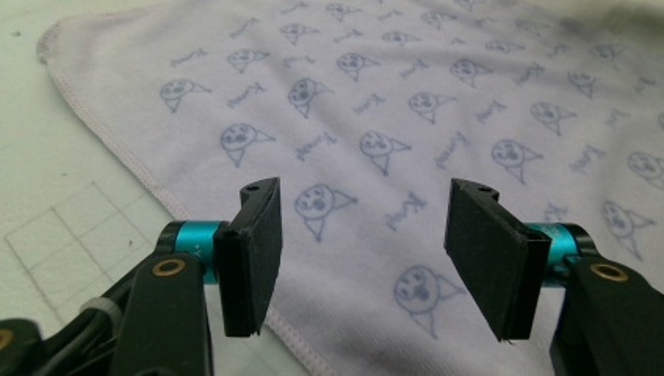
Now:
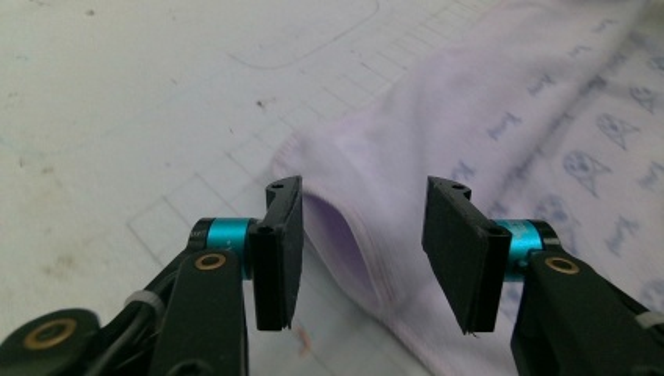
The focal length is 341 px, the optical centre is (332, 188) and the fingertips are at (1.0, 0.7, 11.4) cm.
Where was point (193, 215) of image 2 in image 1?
[80, 225]
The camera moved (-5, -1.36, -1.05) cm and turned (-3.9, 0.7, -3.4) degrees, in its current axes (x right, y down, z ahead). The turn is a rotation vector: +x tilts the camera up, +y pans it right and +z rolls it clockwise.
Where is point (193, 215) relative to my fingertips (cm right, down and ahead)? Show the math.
Same point in image 1: (80, 225)
Lens distortion: small
With the camera's turn undone = (80, 225) rotated by (3.9, -0.7, 3.4) degrees = (73, 187)
Disparity in x = 73 − 193 = -120 px
Pixels from centre = 73 − 332 = -259 px
Depth = (focal length × move right − pixels from centre × move ahead) ÷ disparity = (341 × (-5) − (-259) × (-1.05)) ÷ (-120) = (-1705 − 271.95) ÷ (-120) = -1976.95 ÷ (-120) = 16.5 cm
Right of the camera = (x − centre x) × depth ÷ focal length = (193 − 332) × 16.5 ÷ 341 = -6.7 cm
Down from the camera = (y − centre y) × depth ÷ focal length = (215 − 188) × 16.5 ÷ 341 = 1.3 cm
From the fingertips = (right, down, depth) − fingertips = (-6.7, 1.3, 16.5) − (1.0, 0.7, 11.4) = (-7.7, 0.6, 5.1) cm
Would closing now pinch that exact spot? no
